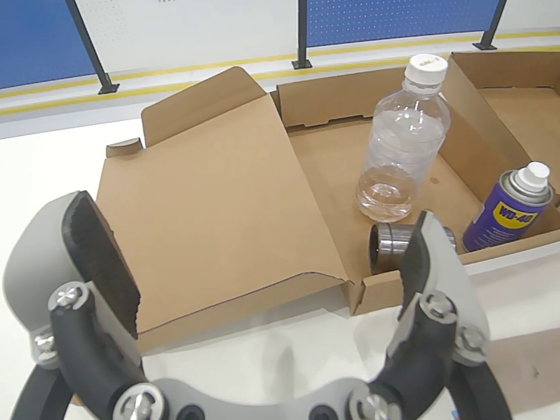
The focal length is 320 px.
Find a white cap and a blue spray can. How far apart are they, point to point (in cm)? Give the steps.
White cap: pixel (426, 68), depth ≈ 24.5 cm
Blue spray can: pixel (521, 195), depth ≈ 26.2 cm
Gap across the image ≈ 13.6 cm
Depth gap = 26.2 − 24.5 = 1.7 cm
Total distance = √(gap across the image² + depth gap²) = √(13.6² + 1.7²) = 13.7 cm
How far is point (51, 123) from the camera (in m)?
2.069
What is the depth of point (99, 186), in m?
0.443
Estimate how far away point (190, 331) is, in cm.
27.4
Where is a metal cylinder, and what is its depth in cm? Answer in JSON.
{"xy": [388, 239], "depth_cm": 29.7}
